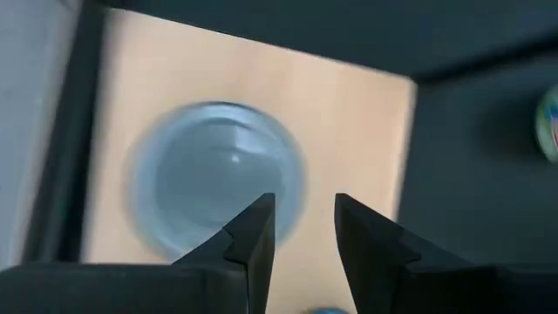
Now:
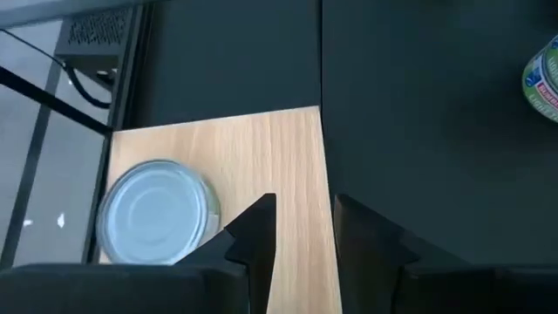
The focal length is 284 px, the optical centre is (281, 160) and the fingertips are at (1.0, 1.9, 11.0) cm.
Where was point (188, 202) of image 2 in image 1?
[262, 167]
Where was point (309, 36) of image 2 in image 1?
out of view
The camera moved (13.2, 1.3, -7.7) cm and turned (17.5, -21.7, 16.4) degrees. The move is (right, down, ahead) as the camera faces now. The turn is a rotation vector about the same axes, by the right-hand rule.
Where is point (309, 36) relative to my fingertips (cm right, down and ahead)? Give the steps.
In image 1: out of view, so can't triangulate
Depth: about 32.0 cm
Right of the camera = (x - centre x) * depth / focal length = (309 - 281) * 32.0 / 284 = 3.2 cm
Down from the camera = (y - centre y) * depth / focal length = (36 - 160) * 32.0 / 284 = -14.0 cm
From the fingertips = (right, down, depth) - fingertips = (3.2, -14.0, 32.0) - (1.0, 1.9, 11.0) = (2.2, -15.9, 21.0) cm
Between the fingers? no
